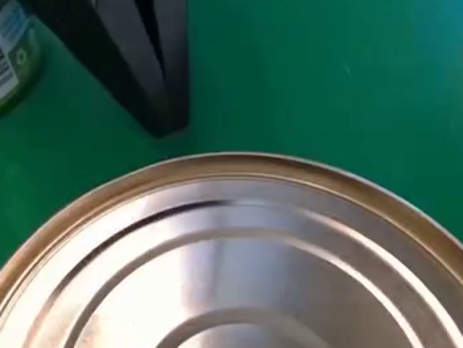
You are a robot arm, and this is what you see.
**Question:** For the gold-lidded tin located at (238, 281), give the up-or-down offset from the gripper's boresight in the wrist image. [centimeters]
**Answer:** up: 1.9

